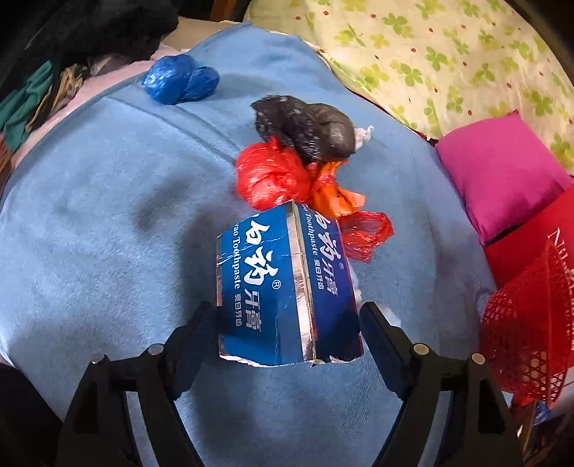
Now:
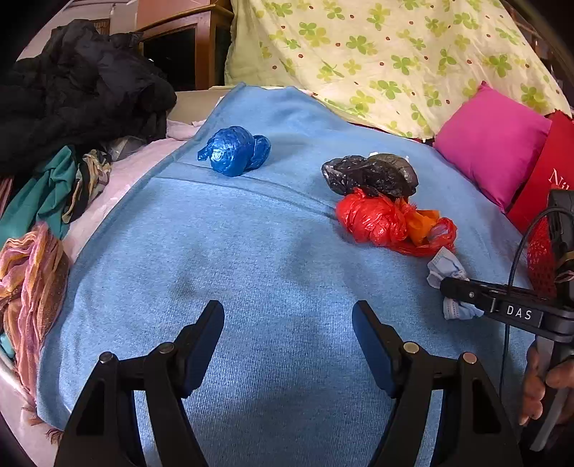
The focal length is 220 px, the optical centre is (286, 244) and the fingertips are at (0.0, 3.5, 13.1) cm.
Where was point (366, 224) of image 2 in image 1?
[248, 178]
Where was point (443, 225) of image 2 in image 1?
[377, 222]
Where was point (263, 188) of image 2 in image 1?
[182, 120]
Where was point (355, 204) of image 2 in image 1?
[253, 153]
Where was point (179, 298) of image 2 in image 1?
[54, 213]
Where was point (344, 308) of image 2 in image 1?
[163, 269]
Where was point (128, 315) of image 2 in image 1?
[24, 222]
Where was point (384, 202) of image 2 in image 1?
[282, 157]
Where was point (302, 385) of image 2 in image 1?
[102, 332]
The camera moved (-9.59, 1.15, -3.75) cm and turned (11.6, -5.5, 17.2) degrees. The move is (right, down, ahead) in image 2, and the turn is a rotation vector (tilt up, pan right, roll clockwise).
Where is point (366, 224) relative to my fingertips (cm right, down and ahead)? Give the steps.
Same point in image 1: (248, 178)
Lens distortion: small
Without the rotation = (248, 178) rotated by (-11.6, 5.5, -17.2) degrees = (260, 235)
Parallax in x = 260 − 366 = -106 px
Pixels from centre = 260 − 286 = -26 px
Depth = (focal length × move right − pixels from centre × move ahead) / parallax = (220 × (-9.59) − (-26) × (-3.75)) / (-106) = (-2109.8 − 97.5) / (-106) = -2207.3 / (-106) = 20.8 cm
Right of the camera ≈ 8.0 cm
Down from the camera ≈ -2.1 cm
From the fingertips = (right, down, depth) − fingertips = (8.0, -2.1, 20.8) − (0.0, 3.5, 13.1) = (8.0, -5.6, 7.7) cm
Between the fingers? no
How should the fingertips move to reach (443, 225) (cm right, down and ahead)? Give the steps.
Same point in image 1: (377, 222)
Lens distortion: too large to triangulate
Estimated depth ≈ 18.7 cm
Right of the camera ≈ 16.6 cm
Down from the camera ≈ -2.0 cm
From the fingertips = (right, down, depth) − fingertips = (16.6, -2.0, 18.7) − (0.0, 3.5, 13.1) = (16.6, -5.5, 5.6) cm
Between the fingers? no
